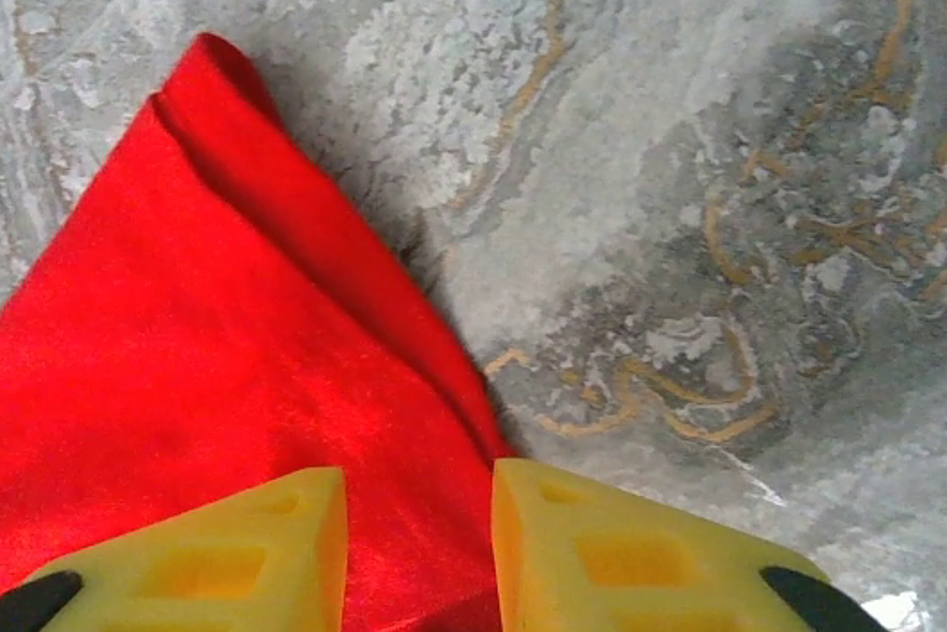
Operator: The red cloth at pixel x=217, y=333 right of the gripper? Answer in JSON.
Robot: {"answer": false}
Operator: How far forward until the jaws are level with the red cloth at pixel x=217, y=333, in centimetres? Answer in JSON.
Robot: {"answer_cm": 5.8}
